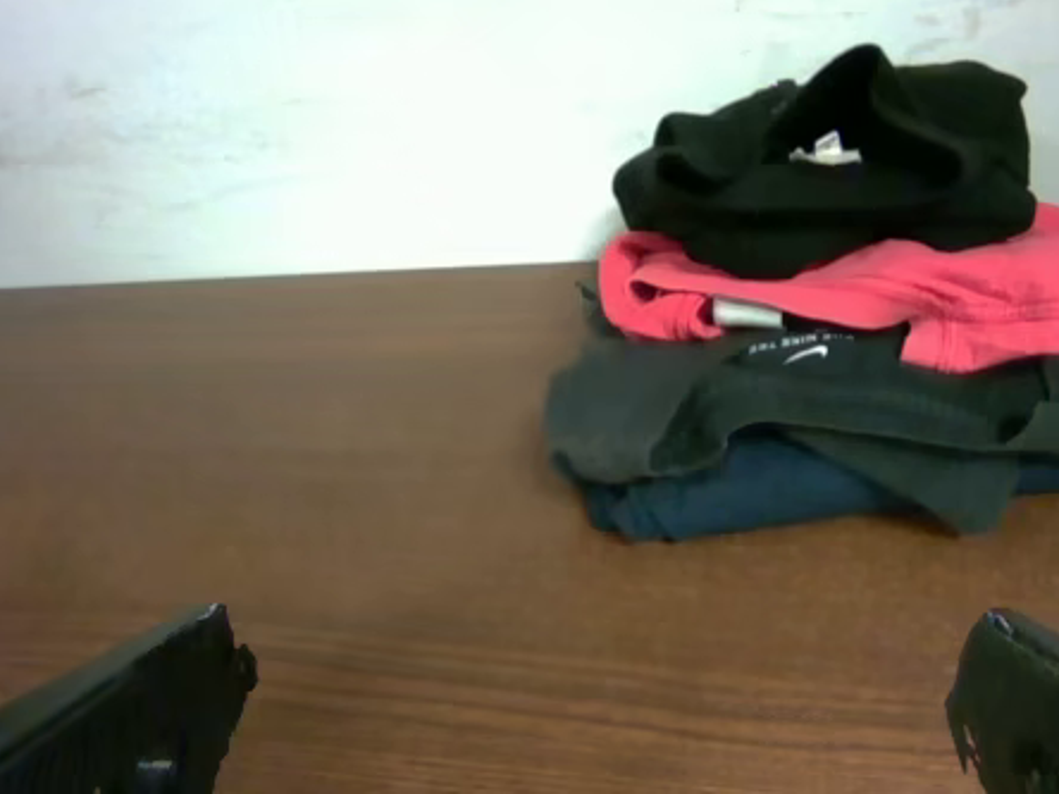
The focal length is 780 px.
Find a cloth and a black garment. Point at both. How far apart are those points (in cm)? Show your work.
Cloth: at (1000, 304), depth ≈ 31.1 cm
Black garment: at (766, 213), depth ≈ 34.0 cm
Offset in the image plane ≈ 9.8 cm
Depth offset = 34.0 - 31.1 = 2.9 cm
Distance = √(offset in the image plane² + depth offset²) = √(9.8² + 2.9²) = 10.2 cm
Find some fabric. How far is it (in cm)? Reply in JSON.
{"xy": [649, 401], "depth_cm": 33.4}
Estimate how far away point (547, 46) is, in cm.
55.7
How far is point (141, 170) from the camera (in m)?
0.661
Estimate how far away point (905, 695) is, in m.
0.271
